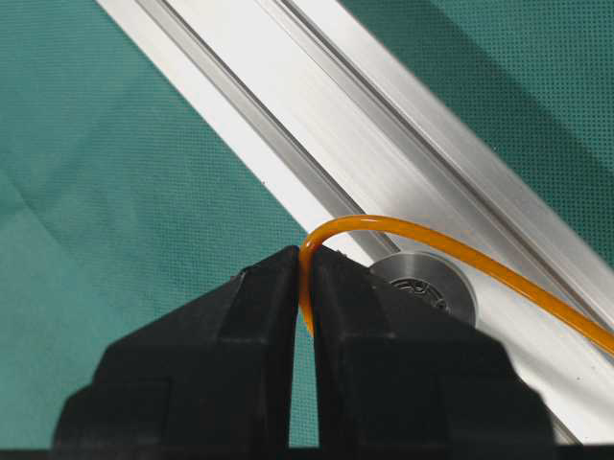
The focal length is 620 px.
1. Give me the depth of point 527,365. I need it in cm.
19 centimetres
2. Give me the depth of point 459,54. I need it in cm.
21 centimetres
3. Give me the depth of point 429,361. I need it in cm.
8 centimetres
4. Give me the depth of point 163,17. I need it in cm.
23 centimetres
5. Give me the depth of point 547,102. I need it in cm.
20 centimetres
